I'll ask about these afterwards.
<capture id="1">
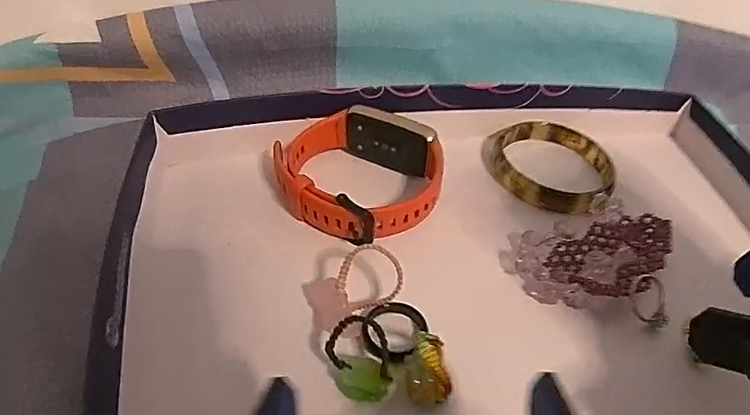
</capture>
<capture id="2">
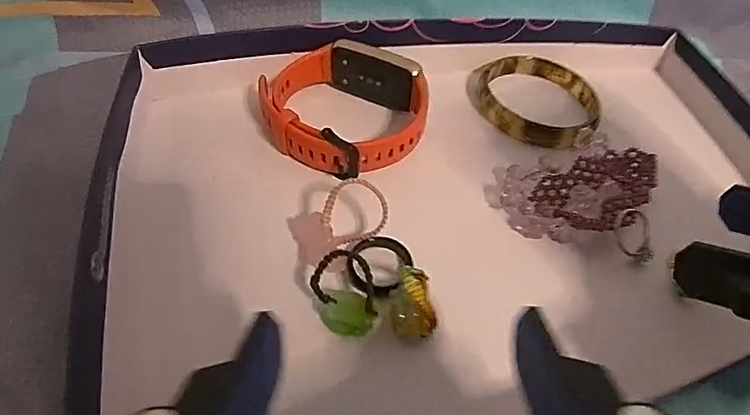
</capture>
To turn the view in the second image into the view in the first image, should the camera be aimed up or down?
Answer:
Up.
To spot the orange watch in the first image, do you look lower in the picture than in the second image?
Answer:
Yes.
